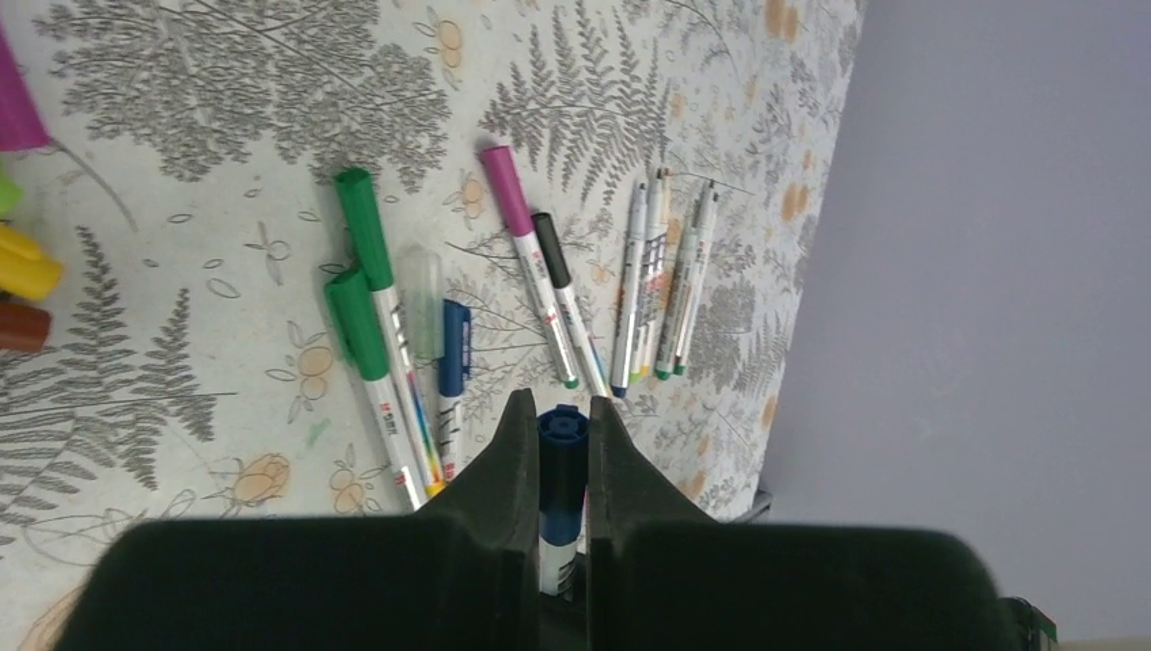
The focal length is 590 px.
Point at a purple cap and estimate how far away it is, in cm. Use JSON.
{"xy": [493, 156], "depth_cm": 24.2}
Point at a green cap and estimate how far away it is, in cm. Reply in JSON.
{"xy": [353, 179], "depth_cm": 19.5}
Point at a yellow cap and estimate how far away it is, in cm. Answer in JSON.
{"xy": [30, 270], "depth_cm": 13.3}
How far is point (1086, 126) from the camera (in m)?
0.56
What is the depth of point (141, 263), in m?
0.16
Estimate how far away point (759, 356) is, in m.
0.60
